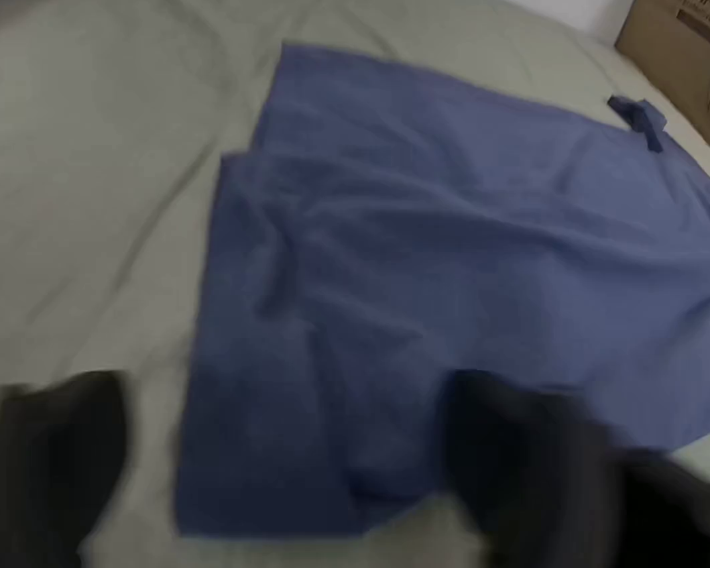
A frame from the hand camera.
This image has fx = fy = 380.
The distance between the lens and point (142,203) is 15.9 cm.
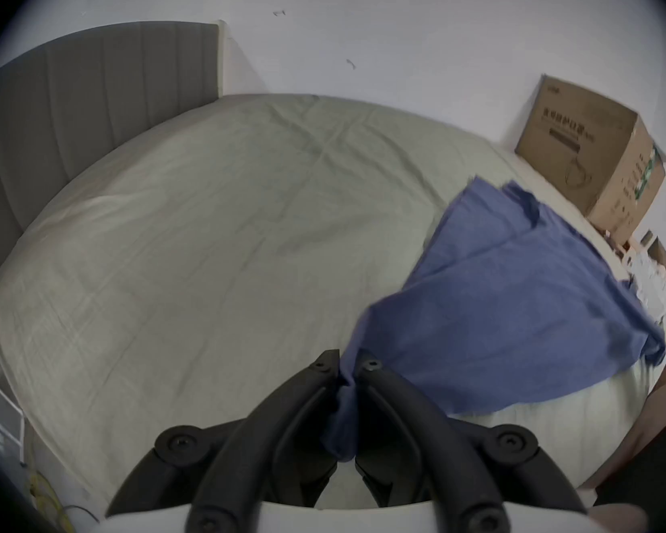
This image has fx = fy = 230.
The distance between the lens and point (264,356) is 12.9 cm.
